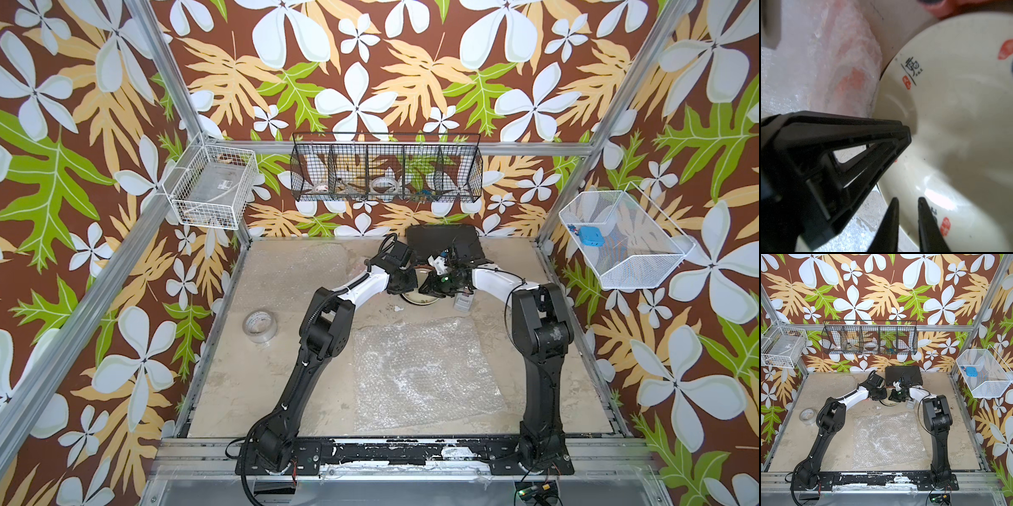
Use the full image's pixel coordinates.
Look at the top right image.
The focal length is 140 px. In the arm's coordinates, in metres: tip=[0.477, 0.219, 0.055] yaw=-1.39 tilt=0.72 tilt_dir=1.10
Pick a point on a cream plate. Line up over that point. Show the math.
Cream plate: pixel (978, 130)
Going straight down, the gripper lands at: (926, 189)
Gap right in the image ~ 0.038 m
Gap up in the image ~ 0.048 m
Image right, in the arm's axes = (cos(yaw), sin(yaw)) = (cos(-1.39), sin(-1.39)) = (0.180, -0.984)
Image up, in the arm's axes = (-sin(yaw), cos(yaw)) = (0.984, 0.180)
Move = gap right * image right + gap up * image up = 0.038 * (0.180, -0.984) + 0.048 * (0.984, 0.180) = (0.054, -0.029) m
New position = tip + move = (0.477, 0.219) + (0.054, -0.029) = (0.531, 0.190) m
Length of the move = sqrt(0.054**2 + (-0.029)**2) = 0.061 m
Already lined up (within 0.02 m)? 0.061 >= 0.02, so no
